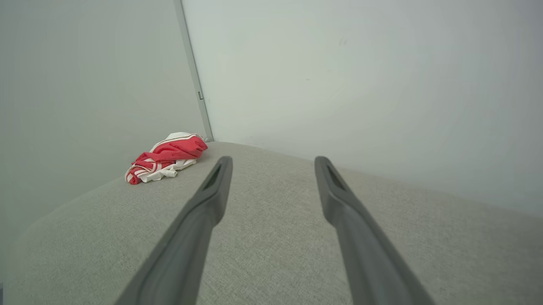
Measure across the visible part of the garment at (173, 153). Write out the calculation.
True size: about 17.9 cm
Edge pixels: (131, 183), (199, 136)
Size in the image = sqrt((199 - 131)^2 + (183 - 136)^2) = 83 px
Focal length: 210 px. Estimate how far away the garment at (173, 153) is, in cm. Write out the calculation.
Depth = focal length * true size / size in the image = 210 * 17.9 / 83 = 45.3 cm
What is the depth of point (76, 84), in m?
0.617
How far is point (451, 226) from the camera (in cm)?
25.5
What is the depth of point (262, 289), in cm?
20.7
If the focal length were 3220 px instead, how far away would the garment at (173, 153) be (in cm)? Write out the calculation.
Depth = focal length * true size / size in the image = 3220 * 17.9 / 83 = 694.4 cm
